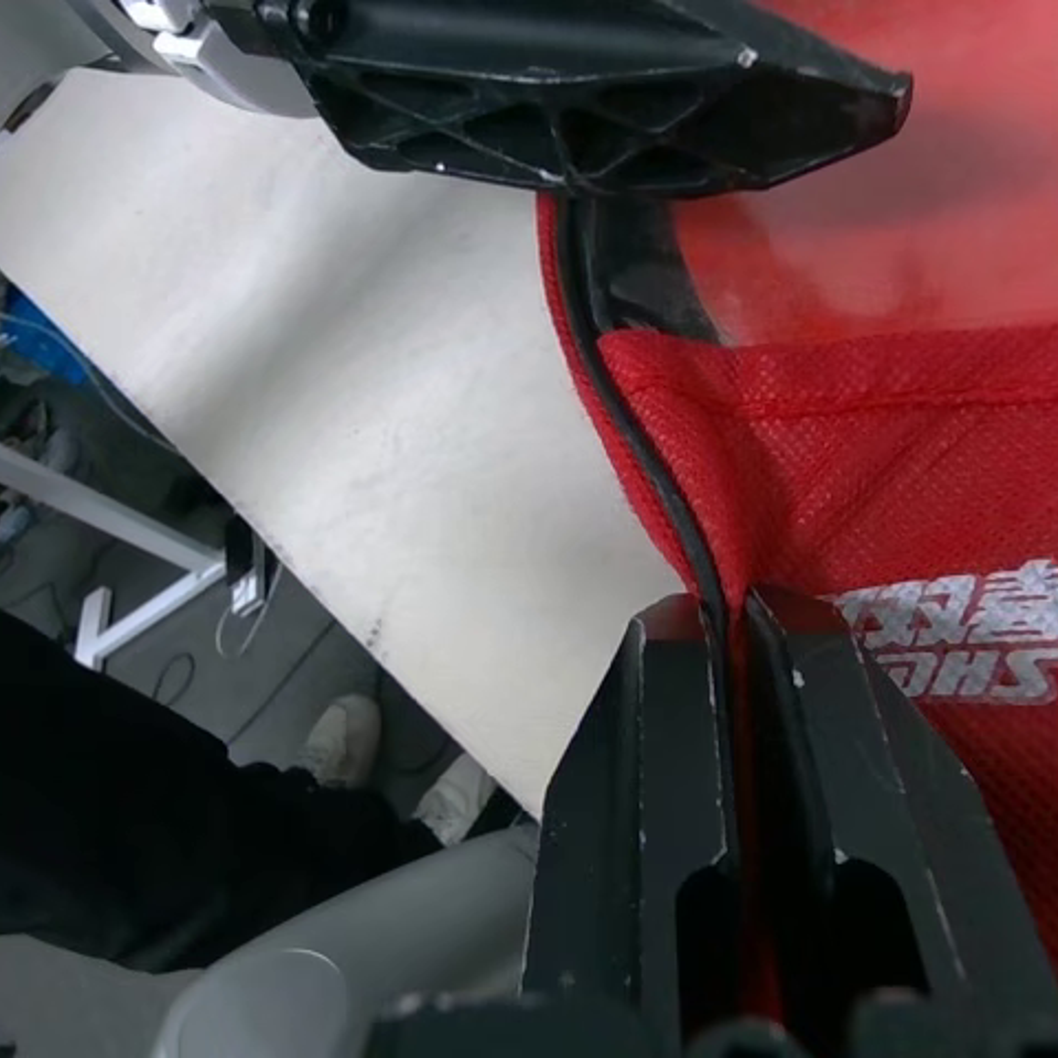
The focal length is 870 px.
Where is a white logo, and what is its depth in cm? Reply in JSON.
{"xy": [964, 638], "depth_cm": 9.5}
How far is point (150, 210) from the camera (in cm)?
32.1
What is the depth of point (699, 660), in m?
0.077
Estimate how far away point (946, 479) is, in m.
0.103
